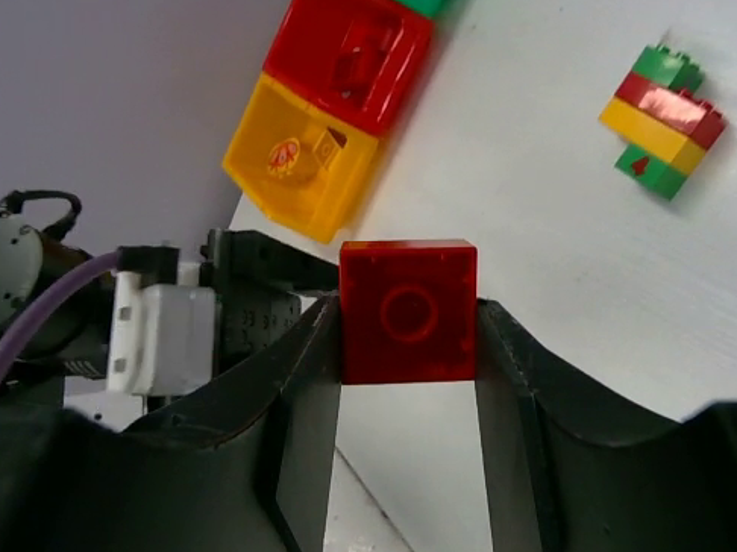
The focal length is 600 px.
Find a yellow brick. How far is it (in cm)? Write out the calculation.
Pixel: (631, 123)
Endpoints: (605, 109), (698, 163)
Span in pixels = sqrt((698 - 605)^2 + (163 - 109)^2) = 108 px
Real span: about 6.8 cm
Depth = focal length * real span / span in pixels = 600 * 6.8 / 108 = 37.8 cm
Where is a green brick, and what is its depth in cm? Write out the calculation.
Pixel: (637, 164)
Endpoints: (623, 154), (678, 189)
Span in pixels = sqrt((678 - 623)^2 + (189 - 154)^2) = 65 px
Real span: about 4.1 cm
Depth = focal length * real span / span in pixels = 600 * 4.1 / 65 = 37.8 cm
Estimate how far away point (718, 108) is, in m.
0.379
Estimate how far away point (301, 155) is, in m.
0.665
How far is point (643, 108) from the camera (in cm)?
38.1
